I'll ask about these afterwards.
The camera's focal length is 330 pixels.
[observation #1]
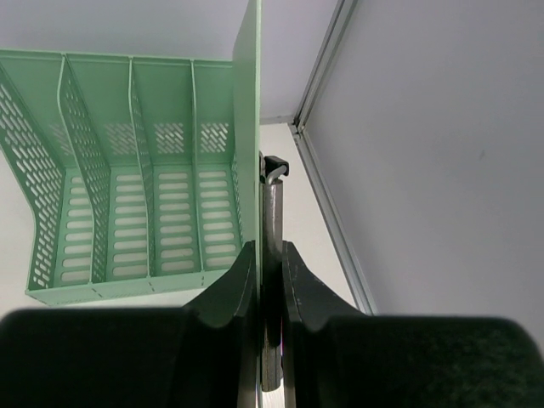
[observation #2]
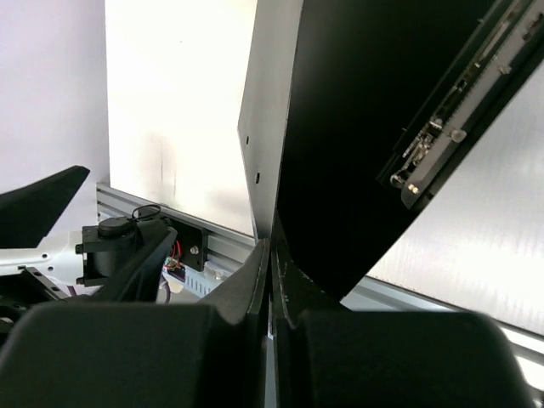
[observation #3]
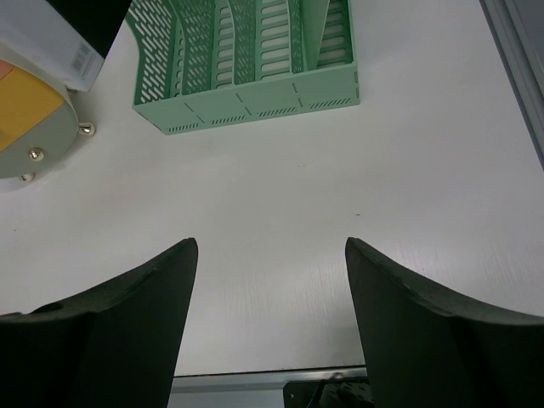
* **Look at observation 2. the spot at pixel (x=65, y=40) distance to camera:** 65.5 cm
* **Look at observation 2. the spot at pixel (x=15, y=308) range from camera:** 22.1 cm
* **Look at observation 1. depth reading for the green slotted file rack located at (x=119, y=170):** 64.9 cm
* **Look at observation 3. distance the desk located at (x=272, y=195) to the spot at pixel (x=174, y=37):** 37.1 cm
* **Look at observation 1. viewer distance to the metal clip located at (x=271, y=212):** 12.5 cm
